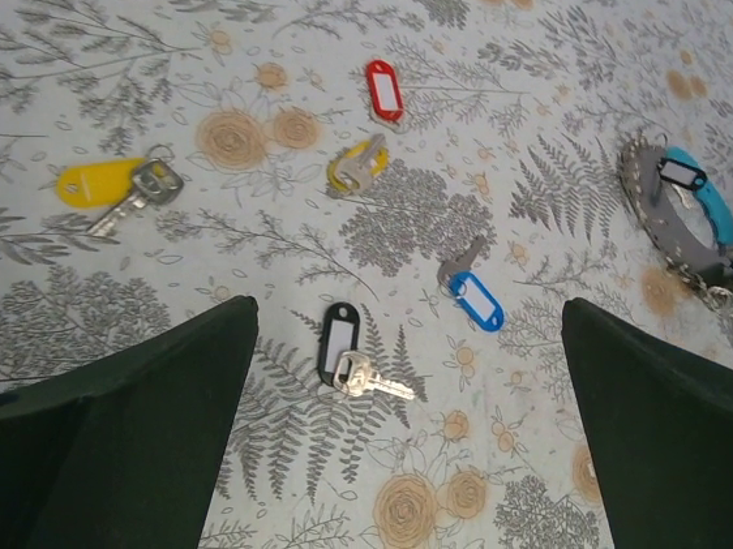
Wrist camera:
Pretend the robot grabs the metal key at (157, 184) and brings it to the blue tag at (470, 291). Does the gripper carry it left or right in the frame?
Right
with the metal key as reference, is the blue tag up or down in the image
Down
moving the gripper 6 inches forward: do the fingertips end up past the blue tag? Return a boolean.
True
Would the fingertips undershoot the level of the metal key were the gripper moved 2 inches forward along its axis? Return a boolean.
True
